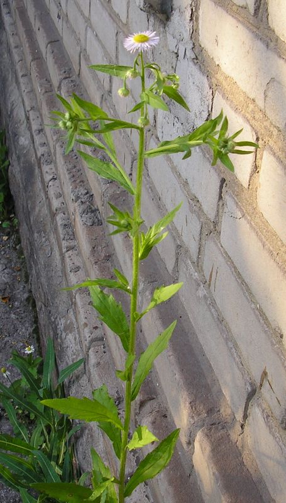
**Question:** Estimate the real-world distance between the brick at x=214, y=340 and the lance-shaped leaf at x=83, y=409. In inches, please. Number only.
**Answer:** 5.6

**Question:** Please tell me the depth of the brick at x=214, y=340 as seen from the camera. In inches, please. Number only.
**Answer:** 29.7

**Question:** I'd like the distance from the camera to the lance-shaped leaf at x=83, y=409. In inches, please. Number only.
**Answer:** 26.2

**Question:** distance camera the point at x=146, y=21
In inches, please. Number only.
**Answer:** 33.3

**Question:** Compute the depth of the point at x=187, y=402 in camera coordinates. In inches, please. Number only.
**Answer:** 29.8

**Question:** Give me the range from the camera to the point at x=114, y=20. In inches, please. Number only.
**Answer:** 37.8

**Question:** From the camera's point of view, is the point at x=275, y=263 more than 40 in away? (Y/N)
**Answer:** N

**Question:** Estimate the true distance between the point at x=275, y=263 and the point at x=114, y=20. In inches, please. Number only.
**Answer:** 16.8

